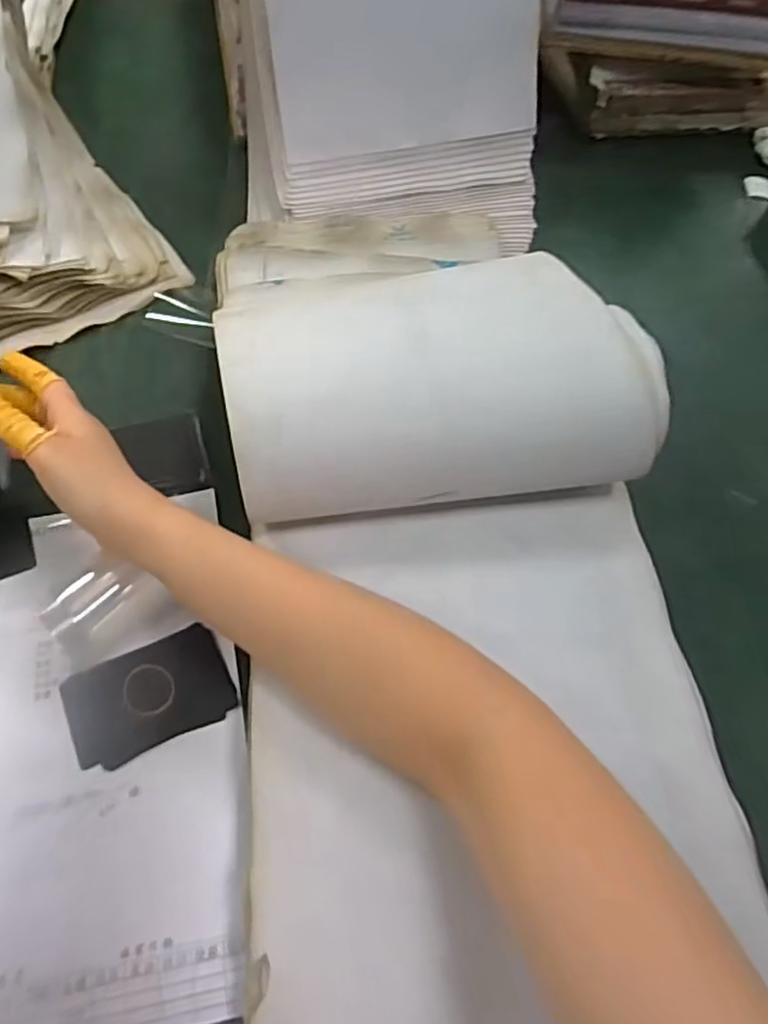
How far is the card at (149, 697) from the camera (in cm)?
42.7
